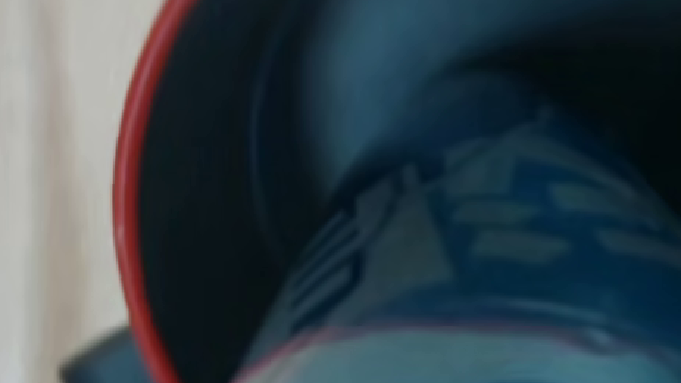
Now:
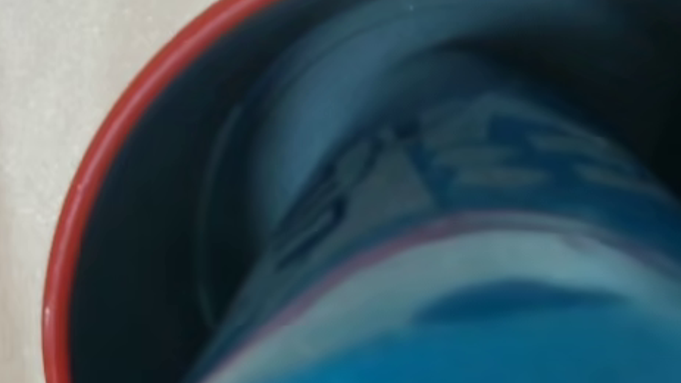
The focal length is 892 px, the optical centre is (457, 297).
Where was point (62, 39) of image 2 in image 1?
out of view
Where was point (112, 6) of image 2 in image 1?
out of view
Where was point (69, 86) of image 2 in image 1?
out of view
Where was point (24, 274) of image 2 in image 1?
[83, 167]
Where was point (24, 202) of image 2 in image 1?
[84, 98]
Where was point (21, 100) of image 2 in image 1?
out of view
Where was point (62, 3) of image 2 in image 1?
out of view
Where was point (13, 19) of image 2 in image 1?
out of view
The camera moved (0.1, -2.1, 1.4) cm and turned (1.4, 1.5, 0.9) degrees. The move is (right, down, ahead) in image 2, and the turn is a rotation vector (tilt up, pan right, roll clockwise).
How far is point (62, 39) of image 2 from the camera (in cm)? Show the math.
Match in image 1: out of view, so can't triangulate
Depth by eye ≈ 20.1 cm
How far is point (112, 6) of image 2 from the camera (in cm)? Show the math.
Match in image 1: out of view, so can't triangulate
Depth by eye ≈ 19.9 cm
